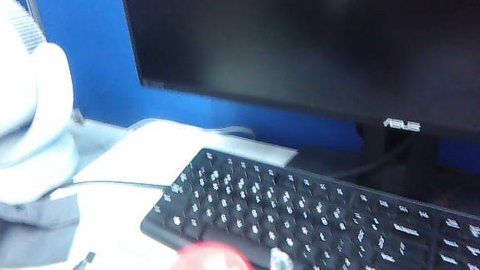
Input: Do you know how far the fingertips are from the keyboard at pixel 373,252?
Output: 12.8 in.
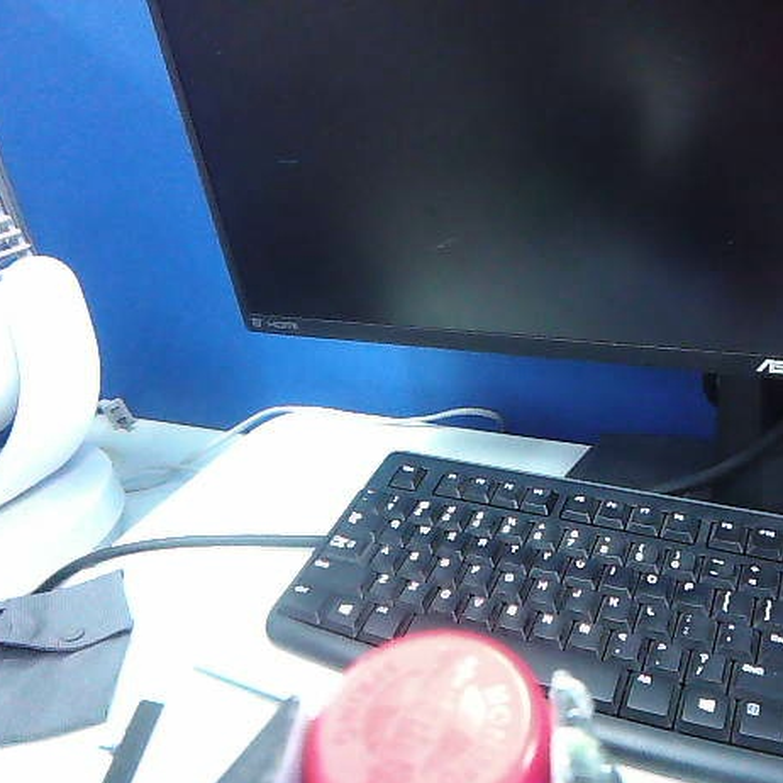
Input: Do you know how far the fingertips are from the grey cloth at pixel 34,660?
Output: 15.9 in.
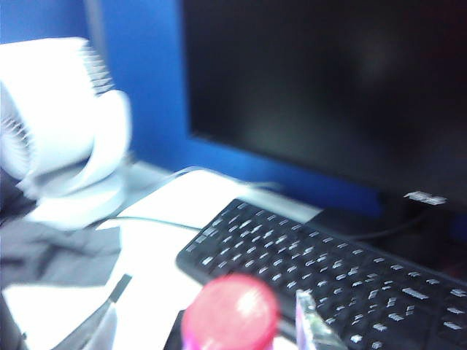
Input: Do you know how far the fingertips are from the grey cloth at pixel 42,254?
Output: 15.7 in.
